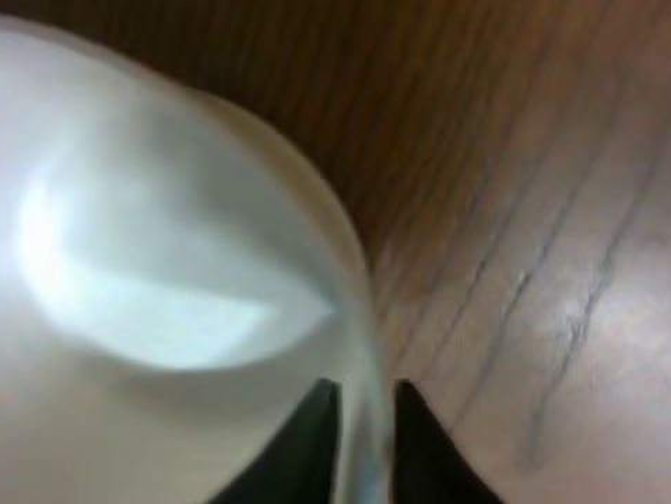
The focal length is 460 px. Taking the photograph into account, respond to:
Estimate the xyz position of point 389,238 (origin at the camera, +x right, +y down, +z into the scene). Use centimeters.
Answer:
(1.3, -0.3, 10.9)

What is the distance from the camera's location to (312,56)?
97mm

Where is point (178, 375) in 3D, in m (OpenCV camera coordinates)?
(-0.046, 0.037, 0.136)

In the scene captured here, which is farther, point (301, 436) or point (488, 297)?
point (488, 297)

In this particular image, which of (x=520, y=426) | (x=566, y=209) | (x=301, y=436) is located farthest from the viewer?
(x=520, y=426)

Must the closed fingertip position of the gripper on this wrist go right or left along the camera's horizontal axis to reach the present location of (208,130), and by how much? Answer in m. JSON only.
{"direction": "left", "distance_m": 0.034}

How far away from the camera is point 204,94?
10.5cm

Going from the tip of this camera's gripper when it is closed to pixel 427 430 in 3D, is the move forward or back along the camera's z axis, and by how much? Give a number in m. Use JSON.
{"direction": "back", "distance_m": 0.023}

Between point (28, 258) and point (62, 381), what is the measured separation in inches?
1.52

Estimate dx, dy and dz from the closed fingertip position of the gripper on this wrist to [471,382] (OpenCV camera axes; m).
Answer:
(0.031, 0.000, 0.023)

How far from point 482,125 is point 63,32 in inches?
3.85

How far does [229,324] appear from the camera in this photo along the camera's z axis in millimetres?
125

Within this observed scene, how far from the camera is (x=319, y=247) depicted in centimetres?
11.1

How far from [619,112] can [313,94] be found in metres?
0.064

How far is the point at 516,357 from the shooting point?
11.3 cm

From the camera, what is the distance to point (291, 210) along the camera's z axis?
109 millimetres

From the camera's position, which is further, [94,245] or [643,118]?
[94,245]

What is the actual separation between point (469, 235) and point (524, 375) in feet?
0.134

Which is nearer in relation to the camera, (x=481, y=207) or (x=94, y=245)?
(x=481, y=207)

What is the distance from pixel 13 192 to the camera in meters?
0.123

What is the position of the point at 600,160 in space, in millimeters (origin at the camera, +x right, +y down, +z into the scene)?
(56, -19, 91)

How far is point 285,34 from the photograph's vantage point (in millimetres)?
97

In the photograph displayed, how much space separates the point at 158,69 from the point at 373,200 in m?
0.058

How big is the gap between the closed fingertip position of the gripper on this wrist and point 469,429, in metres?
0.046

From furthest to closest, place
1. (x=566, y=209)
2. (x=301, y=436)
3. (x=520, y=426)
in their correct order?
(x=520, y=426) → (x=566, y=209) → (x=301, y=436)

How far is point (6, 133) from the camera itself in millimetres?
116

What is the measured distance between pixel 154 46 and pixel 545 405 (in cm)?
13.0
